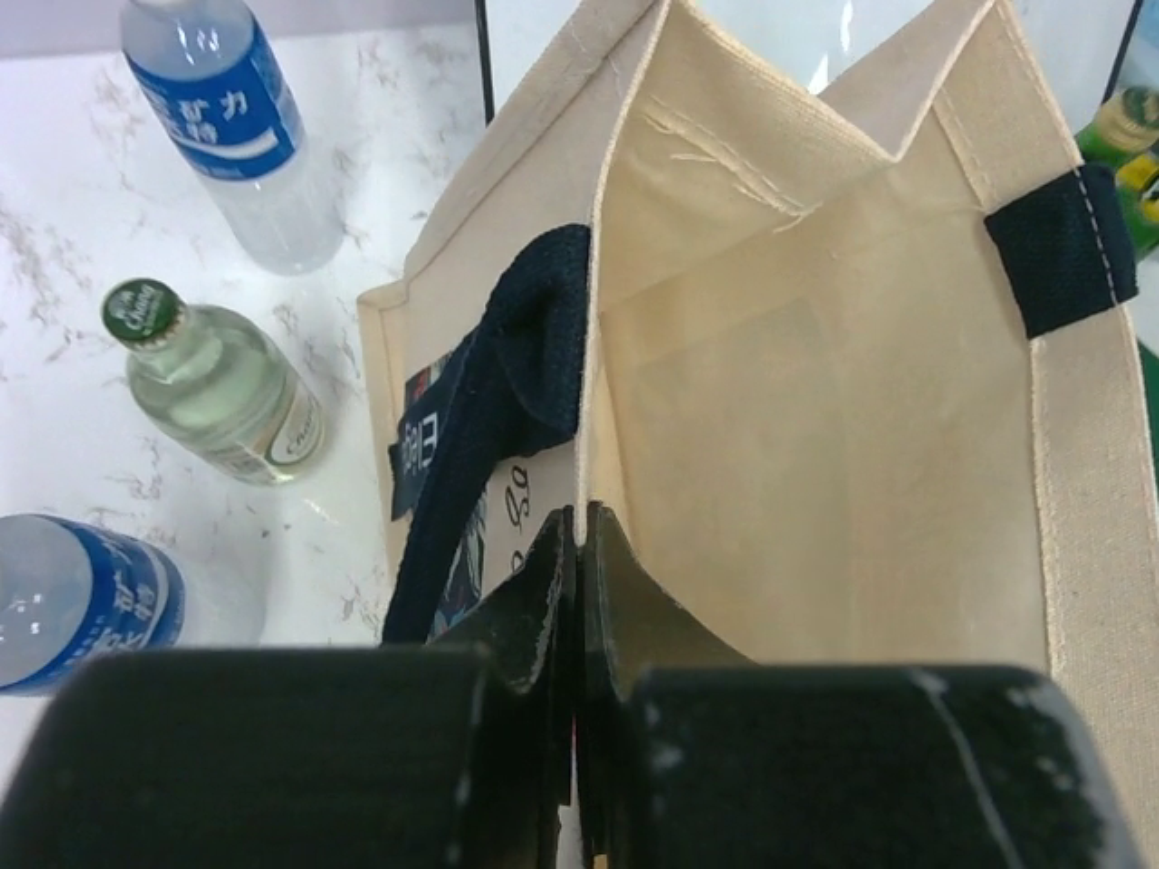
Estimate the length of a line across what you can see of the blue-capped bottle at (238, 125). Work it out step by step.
Real size: about 6.2 cm
Opposite edges: (182, 154), (292, 99)
Apparent size = sqrt((292 - 182)^2 + (154 - 99)^2) = 123 px
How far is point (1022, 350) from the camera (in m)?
0.206
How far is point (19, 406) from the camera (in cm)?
42.2
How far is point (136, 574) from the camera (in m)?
0.267
